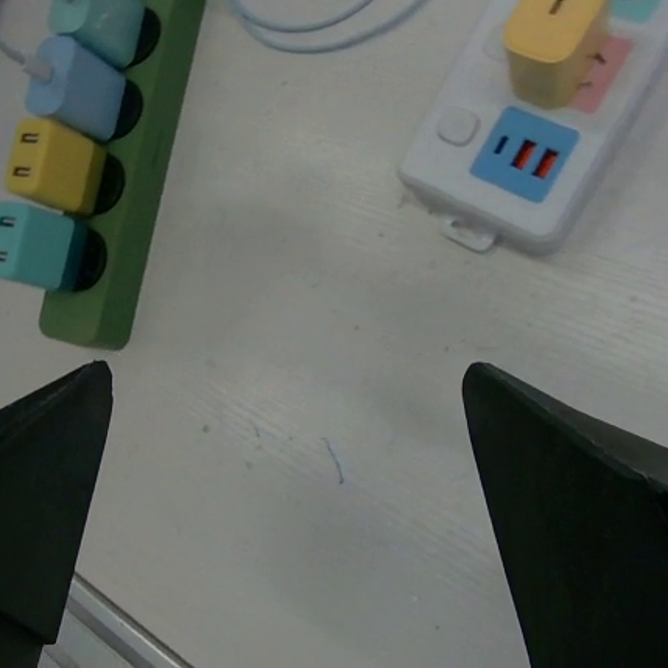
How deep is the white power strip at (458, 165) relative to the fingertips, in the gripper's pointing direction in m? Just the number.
0.136
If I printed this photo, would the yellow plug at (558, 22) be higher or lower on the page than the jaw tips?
higher
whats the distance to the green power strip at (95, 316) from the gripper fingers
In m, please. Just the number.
0.217
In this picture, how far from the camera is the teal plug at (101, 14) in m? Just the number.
0.320
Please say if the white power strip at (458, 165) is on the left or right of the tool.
right
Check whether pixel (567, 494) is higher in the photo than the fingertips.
no
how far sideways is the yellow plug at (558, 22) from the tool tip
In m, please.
right 0.097
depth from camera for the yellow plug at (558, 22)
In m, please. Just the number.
0.219
